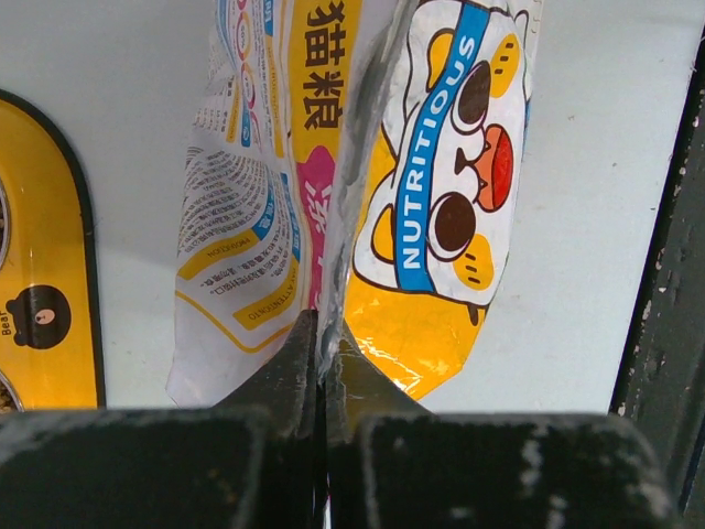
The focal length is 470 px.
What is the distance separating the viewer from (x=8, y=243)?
1.121ft

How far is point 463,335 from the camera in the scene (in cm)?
18.1

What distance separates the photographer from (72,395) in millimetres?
383

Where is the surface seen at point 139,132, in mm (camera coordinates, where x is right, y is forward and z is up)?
(-170, 368, 105)

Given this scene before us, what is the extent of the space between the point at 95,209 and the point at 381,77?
36.2cm

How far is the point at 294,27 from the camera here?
140 mm

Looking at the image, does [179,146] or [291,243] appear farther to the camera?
[179,146]

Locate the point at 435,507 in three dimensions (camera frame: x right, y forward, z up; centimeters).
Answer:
(0.5, 3.1, -1.6)

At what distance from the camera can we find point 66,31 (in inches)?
14.24

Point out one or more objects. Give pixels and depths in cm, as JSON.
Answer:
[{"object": "yellow double bowl", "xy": [46, 320], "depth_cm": 36.2}]

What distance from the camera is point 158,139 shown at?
36.8cm

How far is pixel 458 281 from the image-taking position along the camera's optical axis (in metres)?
0.186

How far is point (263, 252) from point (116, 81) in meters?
0.268

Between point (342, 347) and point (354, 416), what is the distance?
3.6 cm

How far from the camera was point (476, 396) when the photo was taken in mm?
375

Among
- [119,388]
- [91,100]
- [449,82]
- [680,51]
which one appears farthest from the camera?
[119,388]

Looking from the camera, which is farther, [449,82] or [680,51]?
[680,51]

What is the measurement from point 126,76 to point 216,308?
0.284 metres
